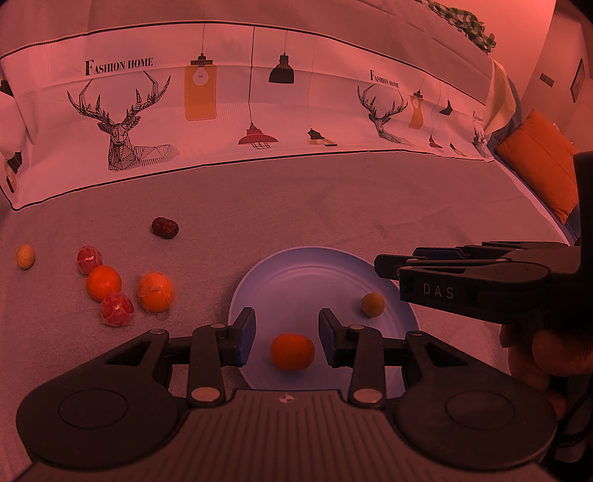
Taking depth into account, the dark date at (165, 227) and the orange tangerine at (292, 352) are 0.197 m apart.
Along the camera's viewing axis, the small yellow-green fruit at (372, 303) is 0.281 m out.
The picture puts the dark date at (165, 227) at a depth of 0.293 m.
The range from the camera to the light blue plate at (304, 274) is 0.303 m.
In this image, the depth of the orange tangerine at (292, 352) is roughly 0.215 m.
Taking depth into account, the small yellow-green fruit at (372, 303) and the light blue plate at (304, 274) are 0.081 m apart.
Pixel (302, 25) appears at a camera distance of 0.426 m.
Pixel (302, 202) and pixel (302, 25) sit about 0.387 m from each other.
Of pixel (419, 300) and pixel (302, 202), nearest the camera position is pixel (419, 300).
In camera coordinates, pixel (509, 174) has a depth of 0.881 m.
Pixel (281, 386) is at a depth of 0.218 m.
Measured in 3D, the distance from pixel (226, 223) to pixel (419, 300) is 0.256 m.
